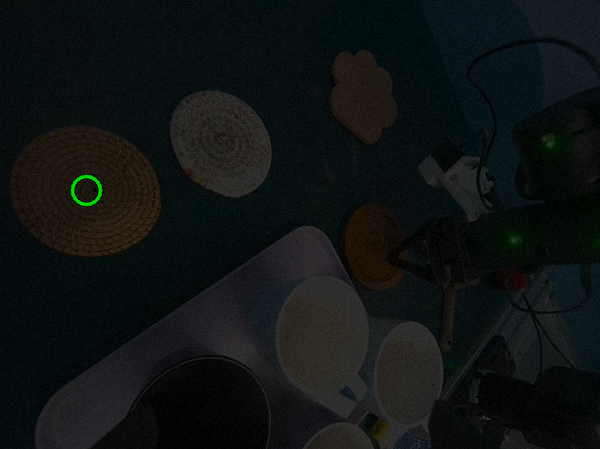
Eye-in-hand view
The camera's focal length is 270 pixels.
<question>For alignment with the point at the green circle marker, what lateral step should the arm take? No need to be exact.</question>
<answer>left by 7 inches</answer>
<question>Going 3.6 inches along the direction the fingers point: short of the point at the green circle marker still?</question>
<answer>yep</answer>
